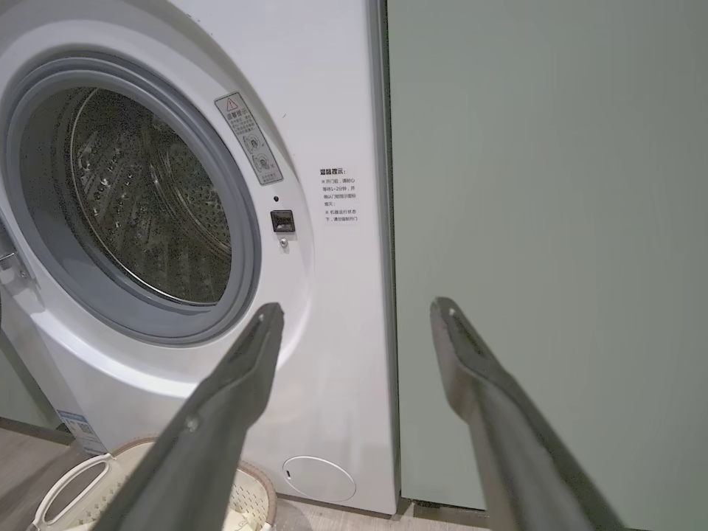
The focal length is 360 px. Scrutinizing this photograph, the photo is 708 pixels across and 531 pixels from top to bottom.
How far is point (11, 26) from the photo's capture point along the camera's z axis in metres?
0.317

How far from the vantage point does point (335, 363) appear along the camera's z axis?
0.397 m

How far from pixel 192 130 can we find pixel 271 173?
0.263 ft

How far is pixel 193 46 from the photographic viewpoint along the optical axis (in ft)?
0.951

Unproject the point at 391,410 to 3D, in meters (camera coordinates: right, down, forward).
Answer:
(0.044, 0.168, 0.419)

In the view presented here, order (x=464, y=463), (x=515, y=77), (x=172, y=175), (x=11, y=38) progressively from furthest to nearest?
1. (x=172, y=175)
2. (x=464, y=463)
3. (x=11, y=38)
4. (x=515, y=77)

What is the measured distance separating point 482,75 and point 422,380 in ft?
0.941

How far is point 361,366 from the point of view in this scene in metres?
0.392

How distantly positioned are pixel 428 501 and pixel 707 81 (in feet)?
1.719

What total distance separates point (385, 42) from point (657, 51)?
0.573 feet

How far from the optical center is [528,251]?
29.4 cm

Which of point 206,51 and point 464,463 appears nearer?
point 206,51

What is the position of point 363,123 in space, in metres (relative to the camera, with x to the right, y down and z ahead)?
(0.007, -0.108, 0.275)

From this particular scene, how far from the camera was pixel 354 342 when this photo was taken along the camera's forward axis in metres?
0.377

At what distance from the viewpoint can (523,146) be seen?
0.259m

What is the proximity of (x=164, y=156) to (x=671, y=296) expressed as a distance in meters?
0.714

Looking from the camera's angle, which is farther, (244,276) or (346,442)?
(346,442)

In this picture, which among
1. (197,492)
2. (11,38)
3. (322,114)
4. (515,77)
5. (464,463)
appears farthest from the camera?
(464,463)

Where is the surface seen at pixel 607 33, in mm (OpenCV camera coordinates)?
(159, -146, 218)

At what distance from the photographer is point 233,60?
27.3 cm

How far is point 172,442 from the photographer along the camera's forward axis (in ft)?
0.206

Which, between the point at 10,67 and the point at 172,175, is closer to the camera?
the point at 10,67

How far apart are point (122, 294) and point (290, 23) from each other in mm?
435
